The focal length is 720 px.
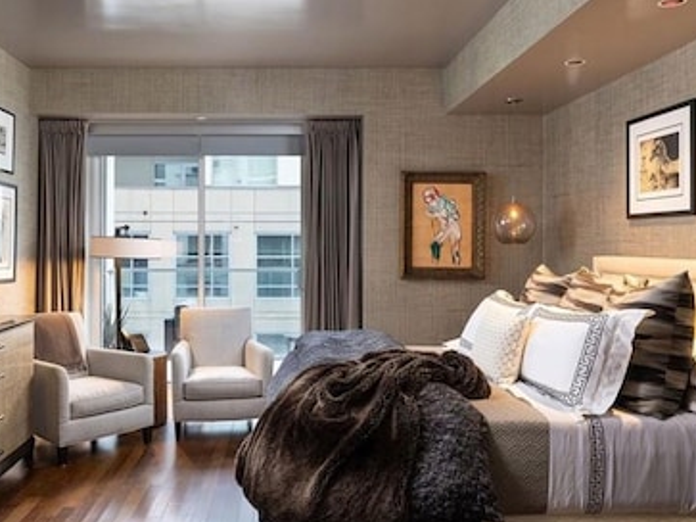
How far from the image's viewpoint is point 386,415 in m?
2.71

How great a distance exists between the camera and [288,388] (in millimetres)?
3052

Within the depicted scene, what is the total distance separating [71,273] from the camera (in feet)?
18.6

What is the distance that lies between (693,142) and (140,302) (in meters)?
4.41

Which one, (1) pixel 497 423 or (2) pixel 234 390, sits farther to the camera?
(2) pixel 234 390

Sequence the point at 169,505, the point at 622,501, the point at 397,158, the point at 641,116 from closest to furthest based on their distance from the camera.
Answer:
1. the point at 622,501
2. the point at 169,505
3. the point at 641,116
4. the point at 397,158

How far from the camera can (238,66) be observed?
560cm

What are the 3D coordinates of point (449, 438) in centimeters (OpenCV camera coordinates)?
(37, 65, 269)

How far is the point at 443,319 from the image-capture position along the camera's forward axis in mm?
5801

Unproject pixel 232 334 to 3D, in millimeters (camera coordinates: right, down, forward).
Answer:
(-887, 564, 5452)

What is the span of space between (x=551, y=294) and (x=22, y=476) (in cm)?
326

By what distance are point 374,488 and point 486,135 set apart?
12.6ft

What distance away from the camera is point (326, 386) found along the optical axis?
9.59ft

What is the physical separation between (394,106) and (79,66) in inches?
99.5

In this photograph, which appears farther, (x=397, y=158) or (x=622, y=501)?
(x=397, y=158)

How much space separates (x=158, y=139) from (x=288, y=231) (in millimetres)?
1376

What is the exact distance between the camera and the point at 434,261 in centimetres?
579

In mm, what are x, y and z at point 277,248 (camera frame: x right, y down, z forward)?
(-624, -109, 6208)

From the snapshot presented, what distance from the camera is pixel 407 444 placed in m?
2.67

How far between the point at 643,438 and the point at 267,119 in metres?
4.02

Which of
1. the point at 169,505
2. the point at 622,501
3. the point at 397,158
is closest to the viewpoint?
the point at 622,501

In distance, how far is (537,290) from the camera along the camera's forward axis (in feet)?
14.2

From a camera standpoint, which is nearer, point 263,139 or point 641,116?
point 641,116
